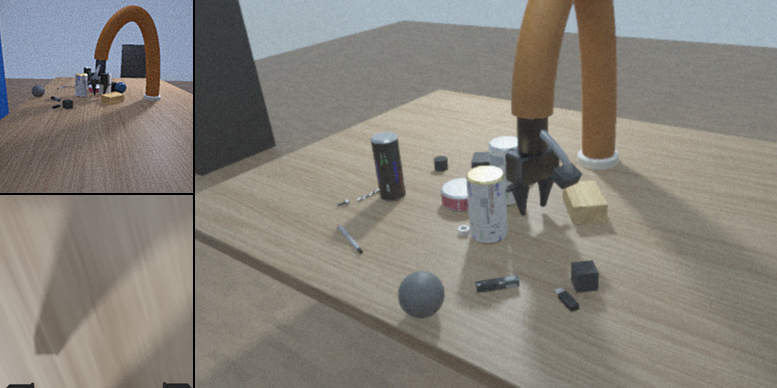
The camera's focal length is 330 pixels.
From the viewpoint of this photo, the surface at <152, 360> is 12cm away.
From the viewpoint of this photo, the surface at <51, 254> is 10cm away.
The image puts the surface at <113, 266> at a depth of 10cm.
